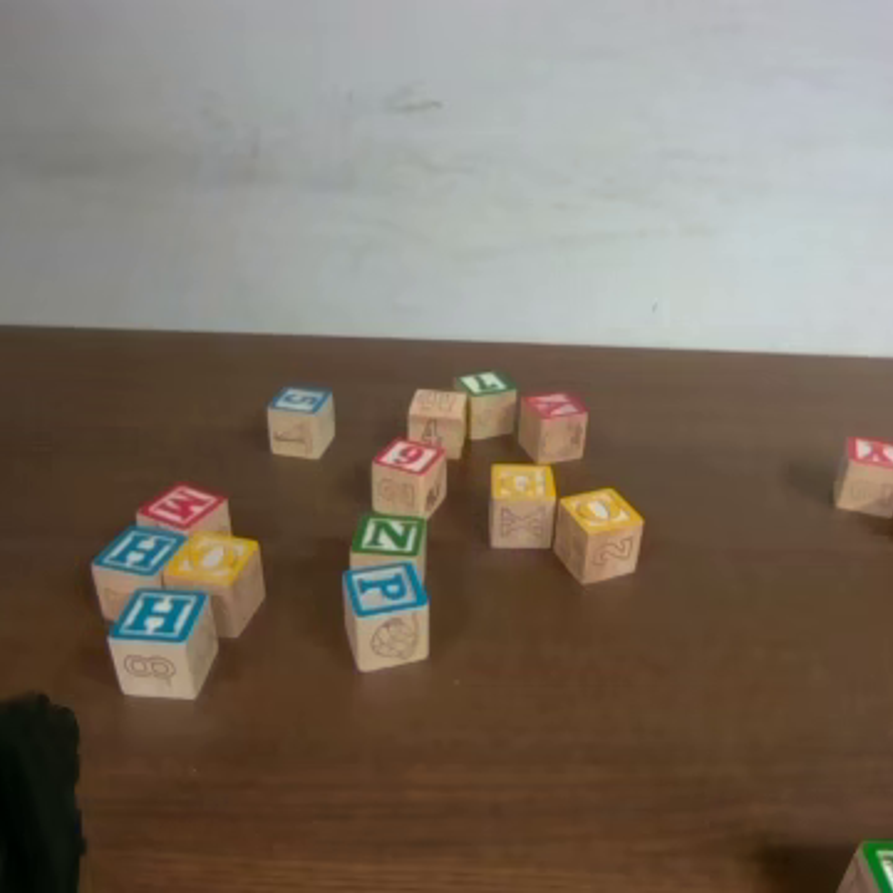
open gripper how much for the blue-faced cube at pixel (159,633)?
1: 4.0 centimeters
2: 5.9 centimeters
1
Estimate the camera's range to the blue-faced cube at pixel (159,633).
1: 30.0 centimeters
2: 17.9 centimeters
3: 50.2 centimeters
1
